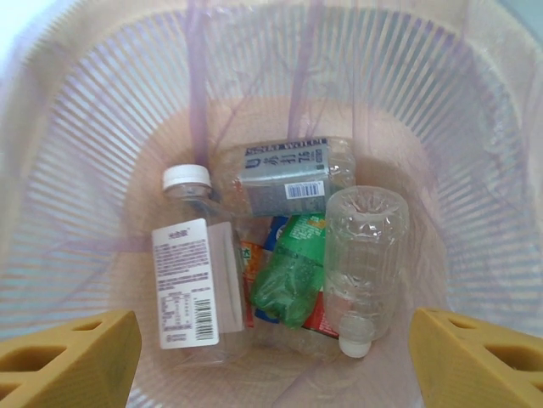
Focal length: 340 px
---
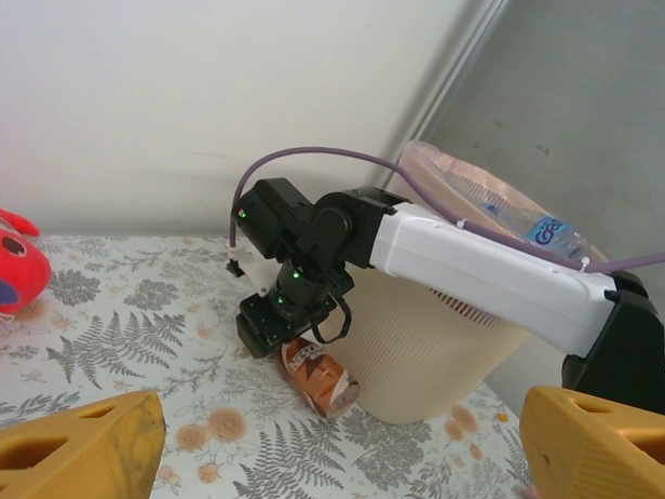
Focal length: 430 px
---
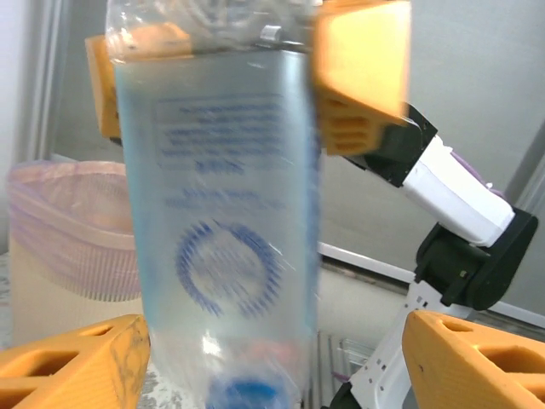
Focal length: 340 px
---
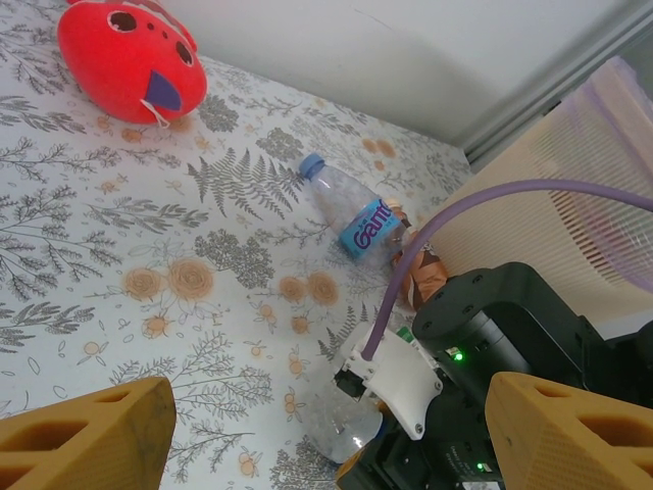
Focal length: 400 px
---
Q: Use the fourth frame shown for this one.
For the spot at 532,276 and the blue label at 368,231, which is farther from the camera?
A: the blue label at 368,231
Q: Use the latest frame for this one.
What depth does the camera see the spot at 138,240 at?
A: 354 millimeters
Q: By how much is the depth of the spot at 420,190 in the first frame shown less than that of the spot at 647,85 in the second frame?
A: 407 millimeters
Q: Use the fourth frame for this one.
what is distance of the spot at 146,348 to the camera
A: 315 millimeters
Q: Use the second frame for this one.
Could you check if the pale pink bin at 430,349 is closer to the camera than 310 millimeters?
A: no
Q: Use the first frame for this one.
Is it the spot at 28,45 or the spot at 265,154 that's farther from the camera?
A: the spot at 265,154
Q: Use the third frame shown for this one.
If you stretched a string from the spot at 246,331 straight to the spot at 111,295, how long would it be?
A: 389 millimeters
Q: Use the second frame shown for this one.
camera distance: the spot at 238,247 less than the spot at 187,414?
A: no
